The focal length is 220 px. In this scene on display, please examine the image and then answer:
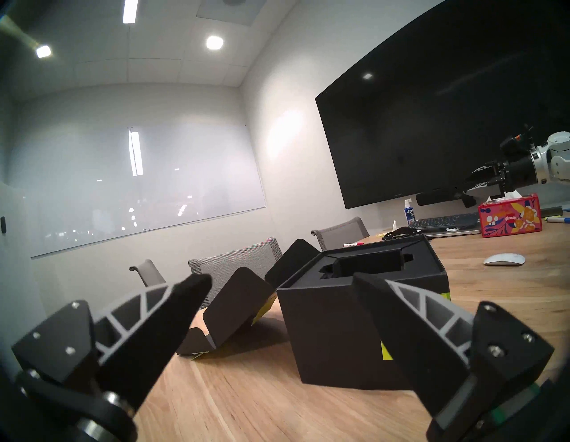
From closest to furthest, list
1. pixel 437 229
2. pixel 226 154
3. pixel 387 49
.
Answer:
1. pixel 437 229
2. pixel 387 49
3. pixel 226 154

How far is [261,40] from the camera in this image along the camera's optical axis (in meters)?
2.220

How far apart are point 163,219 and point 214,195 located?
64.4cm

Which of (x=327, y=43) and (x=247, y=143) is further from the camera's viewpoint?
(x=247, y=143)

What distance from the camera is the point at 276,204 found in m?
2.766

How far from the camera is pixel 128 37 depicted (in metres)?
1.596

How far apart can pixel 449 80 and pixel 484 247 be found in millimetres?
892

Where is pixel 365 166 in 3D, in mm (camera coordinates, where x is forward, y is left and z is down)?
(1477, -563, -364)

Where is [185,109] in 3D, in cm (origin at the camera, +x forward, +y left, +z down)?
(256.0, 124.8, -138.6)

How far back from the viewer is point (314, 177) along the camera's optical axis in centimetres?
209.5

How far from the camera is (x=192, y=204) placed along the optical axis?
2.475 metres

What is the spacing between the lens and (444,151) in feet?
3.457

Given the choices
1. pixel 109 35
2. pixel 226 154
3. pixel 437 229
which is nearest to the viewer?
pixel 437 229

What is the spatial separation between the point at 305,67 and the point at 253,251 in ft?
5.924

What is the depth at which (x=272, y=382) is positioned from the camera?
12.53 inches

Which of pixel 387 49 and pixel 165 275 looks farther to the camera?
pixel 165 275

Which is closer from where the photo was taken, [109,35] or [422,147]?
[422,147]

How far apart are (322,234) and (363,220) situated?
586 millimetres

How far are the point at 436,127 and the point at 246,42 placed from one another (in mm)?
2254

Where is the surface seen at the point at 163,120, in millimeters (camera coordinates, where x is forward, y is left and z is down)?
(2407, 1449, -1177)

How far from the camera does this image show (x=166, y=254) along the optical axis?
2266 millimetres

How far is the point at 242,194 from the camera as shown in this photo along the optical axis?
9.235 ft

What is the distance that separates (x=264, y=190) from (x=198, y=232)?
1.023 m
